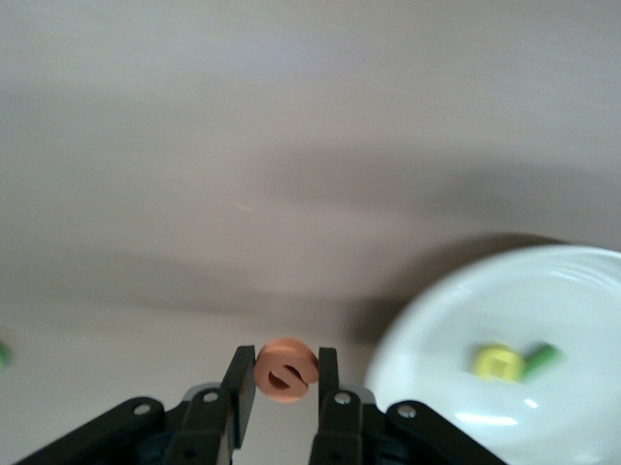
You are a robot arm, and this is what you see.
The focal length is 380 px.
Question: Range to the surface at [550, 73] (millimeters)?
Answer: 186 millimeters.

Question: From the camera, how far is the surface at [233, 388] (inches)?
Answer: 5.0 inches.

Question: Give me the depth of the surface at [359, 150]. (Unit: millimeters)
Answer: 201 millimeters.

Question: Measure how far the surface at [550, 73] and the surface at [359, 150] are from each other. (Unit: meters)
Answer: 0.102 meters.

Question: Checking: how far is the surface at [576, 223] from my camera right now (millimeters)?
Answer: 212 millimeters.

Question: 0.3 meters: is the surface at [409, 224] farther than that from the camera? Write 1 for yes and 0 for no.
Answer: 0

